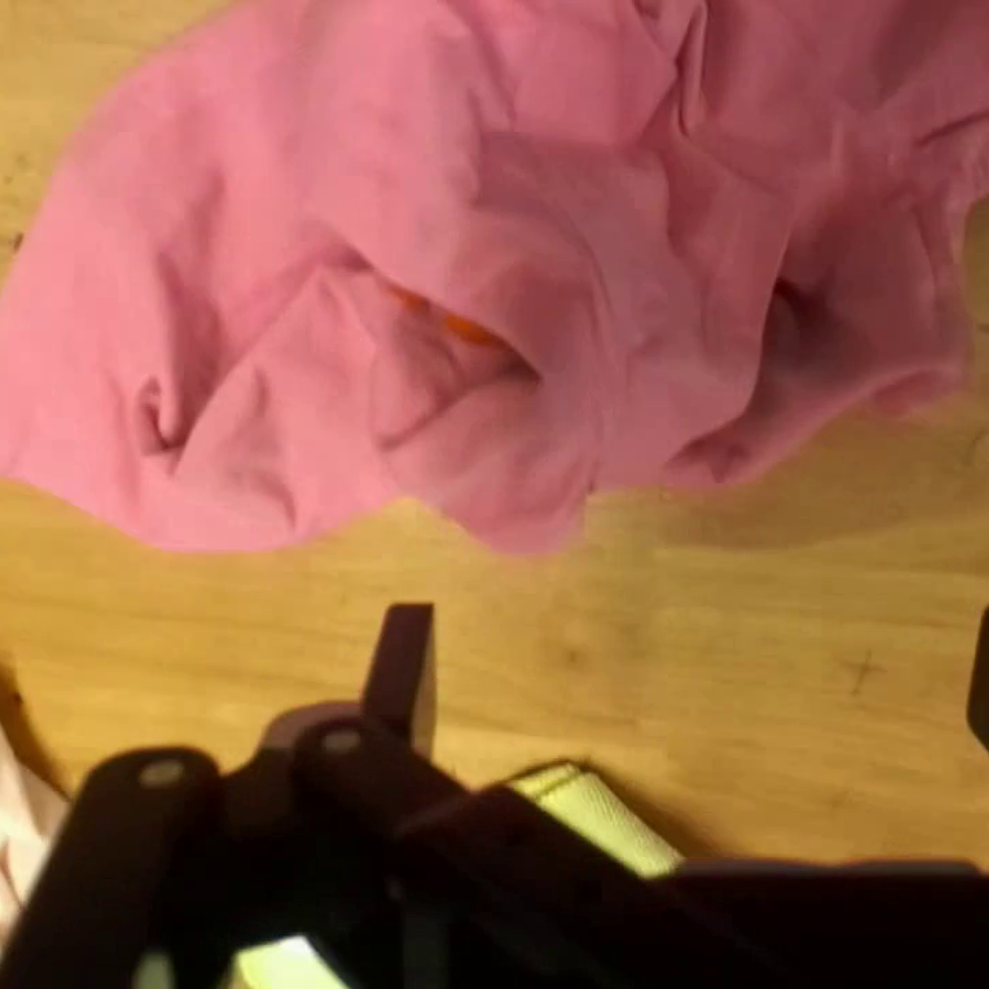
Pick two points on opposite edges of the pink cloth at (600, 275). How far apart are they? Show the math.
Actual size ≈ 26.3 cm
Endpoints: (10, 275), (960, 275)
Size in the image = 960 - 10 = 950 px
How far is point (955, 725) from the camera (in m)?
0.33
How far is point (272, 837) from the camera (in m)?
0.11
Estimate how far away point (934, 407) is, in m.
0.29
